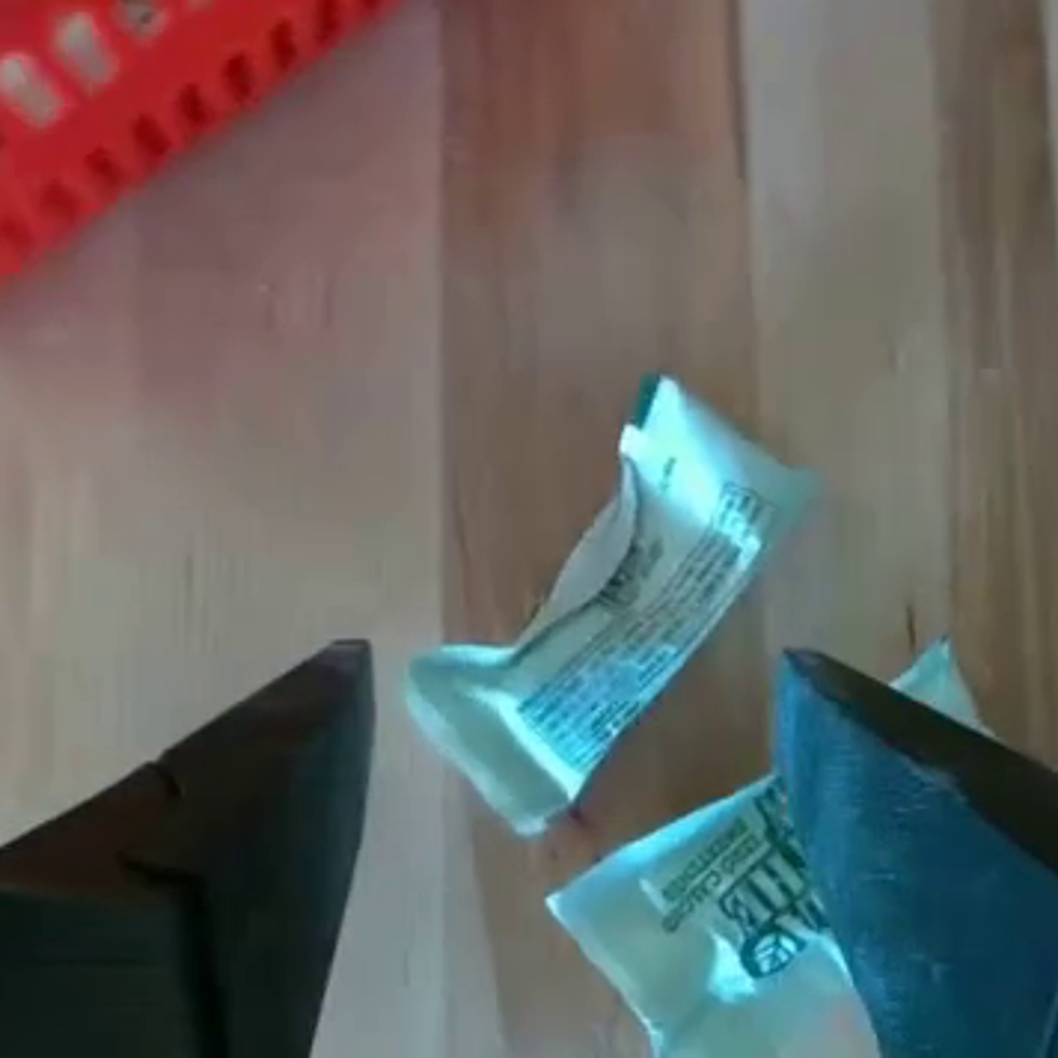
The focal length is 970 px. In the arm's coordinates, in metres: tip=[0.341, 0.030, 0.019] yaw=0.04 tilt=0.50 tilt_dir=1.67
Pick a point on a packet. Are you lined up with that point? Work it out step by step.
Packet: at (527, 705)
Where the gripper would land: (584, 697)
Gap right in the picture: about -0.008 m
Gap up in the picture: about -0.001 m
Picture right, in the arm's axes = (cos(yaw), sin(yaw)) = (cos(0.04), sin(0.04)) = (0.999, 0.040)
Picture up, in the arm's axes = (-sin(yaw), cos(yaw)) = (-0.040, 0.999)
Move = gap right * picture right + gap up * picture up = -0.008 * (0.999, 0.040) + (-0.001) * (-0.040, 0.999) = (-0.008, -0.001) m
Target = tip + move = (0.341, 0.030) + (-0.008, -0.001) = (0.333, 0.029) m
Length of the move = sqrt((-0.008)^2 + (-0.001)^2) = 0.008 m
Lined up (within 0.02 m)? 0.008 < 0.02, so yes
